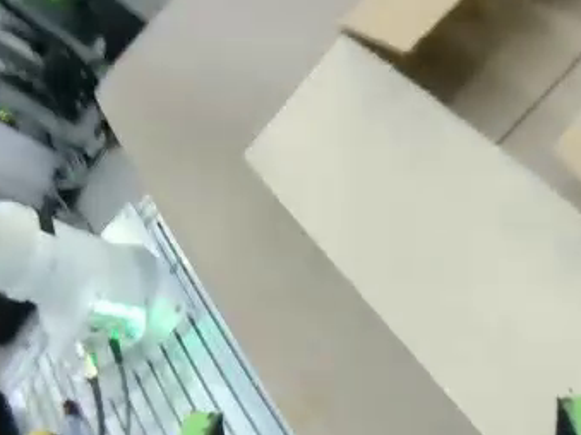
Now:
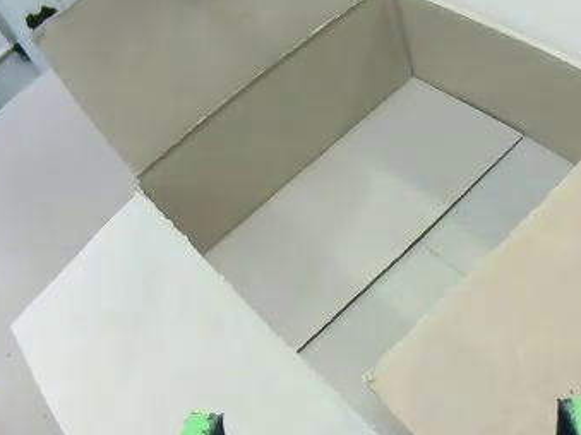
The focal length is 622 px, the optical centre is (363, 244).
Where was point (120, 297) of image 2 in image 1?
[343, 118]
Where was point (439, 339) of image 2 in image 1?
out of view
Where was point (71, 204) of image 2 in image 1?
[269, 59]
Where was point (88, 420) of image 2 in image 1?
[327, 216]
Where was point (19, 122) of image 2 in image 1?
out of view
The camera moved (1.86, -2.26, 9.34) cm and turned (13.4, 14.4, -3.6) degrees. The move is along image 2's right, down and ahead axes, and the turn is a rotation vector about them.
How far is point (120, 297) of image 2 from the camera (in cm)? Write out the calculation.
Match in image 1: (343, 118)
Lens distortion: too large to triangulate
Depth by eye ≈ 35.2 cm
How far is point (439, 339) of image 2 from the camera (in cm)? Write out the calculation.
Match in image 1: out of view, so can't triangulate
Depth by eye ≈ 25.0 cm
